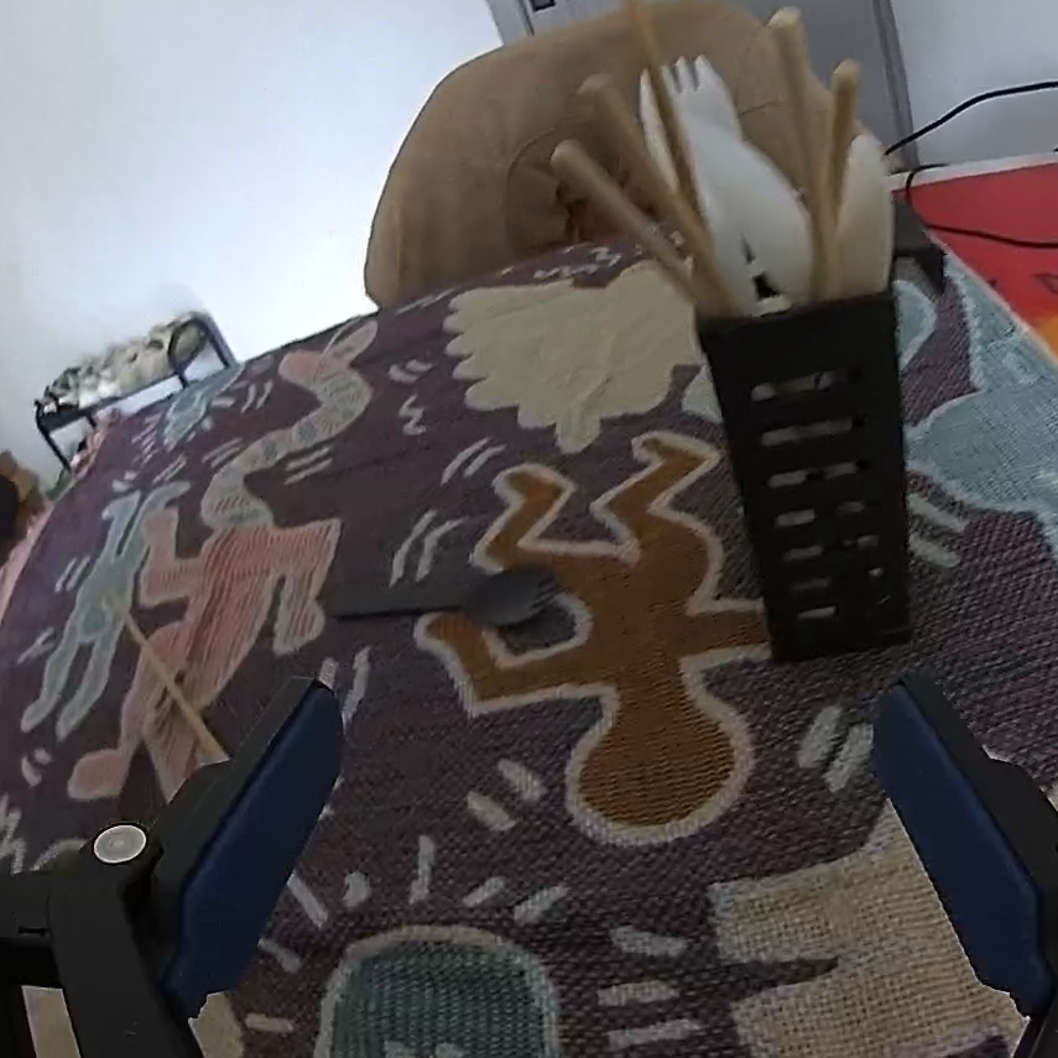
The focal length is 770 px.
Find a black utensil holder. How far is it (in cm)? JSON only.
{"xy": [811, 397], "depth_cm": 16.6}
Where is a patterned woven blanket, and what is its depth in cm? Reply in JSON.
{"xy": [610, 950], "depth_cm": 17.0}
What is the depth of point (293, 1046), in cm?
16.1
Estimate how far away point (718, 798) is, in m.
0.197
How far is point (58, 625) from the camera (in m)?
0.369
